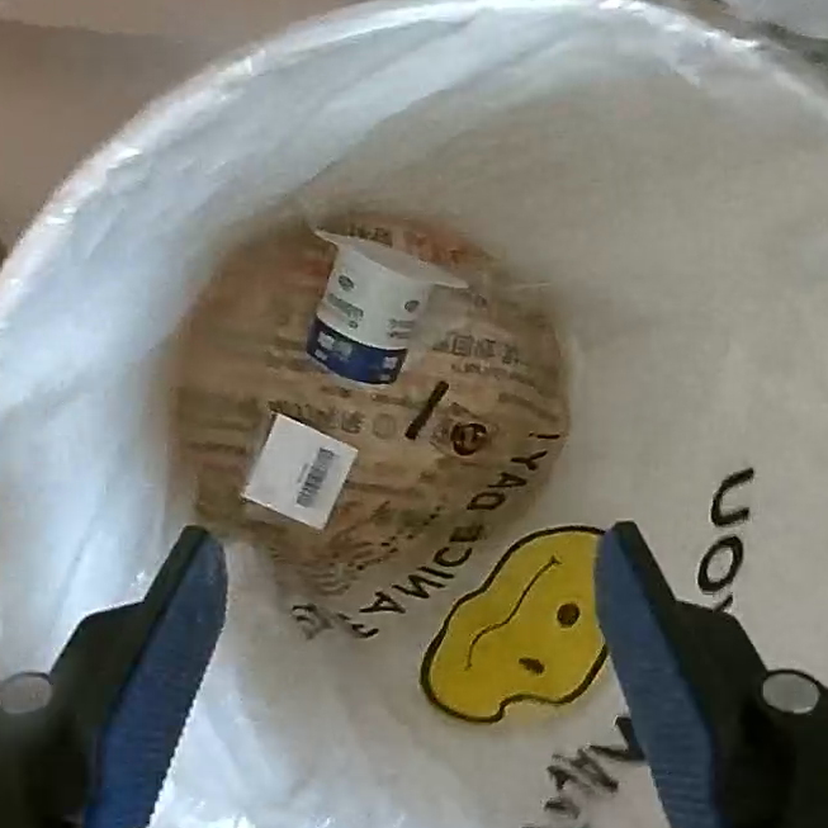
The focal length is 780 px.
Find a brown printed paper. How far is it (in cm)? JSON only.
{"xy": [498, 397], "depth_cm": 41.4}
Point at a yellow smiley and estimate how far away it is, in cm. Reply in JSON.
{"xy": [517, 632], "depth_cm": 30.6}
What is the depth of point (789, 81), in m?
0.155
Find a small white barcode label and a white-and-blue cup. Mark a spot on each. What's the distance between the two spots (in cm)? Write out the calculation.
Small white barcode label: at (298, 469), depth ≈ 37.2 cm
White-and-blue cup: at (372, 315), depth ≈ 38.7 cm
Offset in the image plane ≈ 8.3 cm
Depth offset = 38.7 - 37.2 = 1.5 cm
Distance = √(offset in the image plane² + depth offset²) = √(8.3² + 1.5²) = 8.4 cm
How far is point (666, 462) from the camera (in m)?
0.299
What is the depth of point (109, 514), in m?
0.231
